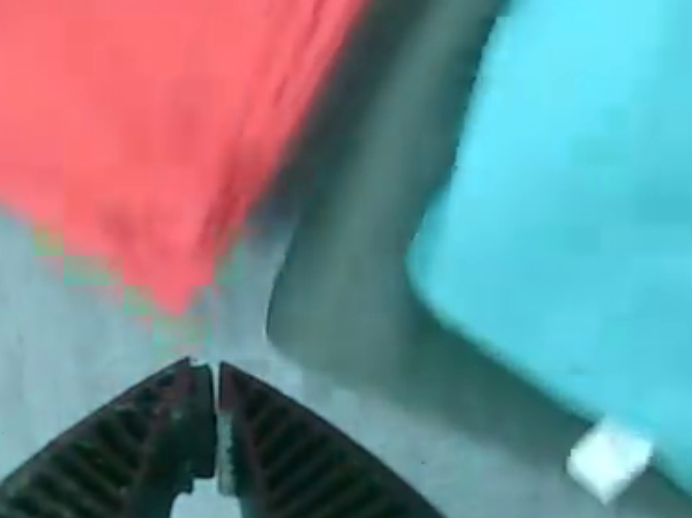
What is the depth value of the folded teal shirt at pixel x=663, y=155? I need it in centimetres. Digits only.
19.4

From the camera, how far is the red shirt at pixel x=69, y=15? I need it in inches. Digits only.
7.8

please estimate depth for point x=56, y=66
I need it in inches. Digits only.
7.9

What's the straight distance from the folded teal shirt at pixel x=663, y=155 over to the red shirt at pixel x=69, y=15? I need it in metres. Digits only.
0.139

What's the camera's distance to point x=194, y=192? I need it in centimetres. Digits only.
21.6

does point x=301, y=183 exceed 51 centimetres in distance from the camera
no

